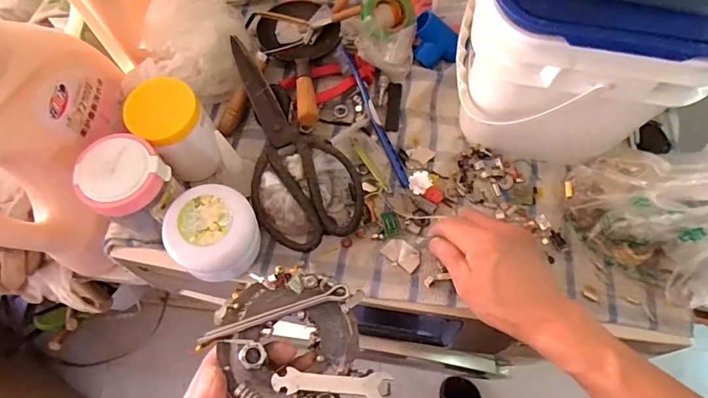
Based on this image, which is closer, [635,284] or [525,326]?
[525,326]

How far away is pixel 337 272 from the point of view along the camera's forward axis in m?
0.45

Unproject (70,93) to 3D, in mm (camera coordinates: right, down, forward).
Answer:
(-273, -101, 416)

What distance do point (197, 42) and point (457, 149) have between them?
30.9 cm

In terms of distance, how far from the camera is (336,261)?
1.473ft

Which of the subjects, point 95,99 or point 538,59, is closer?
point 538,59

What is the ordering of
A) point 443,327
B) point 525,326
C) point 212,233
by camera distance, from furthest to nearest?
point 443,327
point 212,233
point 525,326

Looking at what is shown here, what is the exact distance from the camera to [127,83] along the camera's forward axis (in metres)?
0.49

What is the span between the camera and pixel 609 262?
17.65 inches

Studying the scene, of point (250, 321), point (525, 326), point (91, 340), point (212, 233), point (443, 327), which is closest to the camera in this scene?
point (250, 321)

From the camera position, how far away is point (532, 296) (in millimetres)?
355

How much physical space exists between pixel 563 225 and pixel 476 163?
0.363ft

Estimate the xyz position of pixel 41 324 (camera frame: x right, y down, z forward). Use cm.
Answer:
(-73.3, 29.4, 101.2)

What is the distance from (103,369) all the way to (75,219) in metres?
1.04

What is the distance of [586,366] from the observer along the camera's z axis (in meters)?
0.33

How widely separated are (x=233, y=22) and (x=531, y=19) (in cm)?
35.0

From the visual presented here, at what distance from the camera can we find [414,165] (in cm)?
49.6

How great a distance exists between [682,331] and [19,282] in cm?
74.3

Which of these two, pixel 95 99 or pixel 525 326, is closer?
pixel 525 326

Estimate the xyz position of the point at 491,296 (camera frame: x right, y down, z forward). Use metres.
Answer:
(0.111, 0.079, 0.358)

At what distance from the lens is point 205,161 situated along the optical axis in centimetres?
46.0

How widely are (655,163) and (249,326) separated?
0.40 metres

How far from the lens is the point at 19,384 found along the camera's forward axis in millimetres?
1021
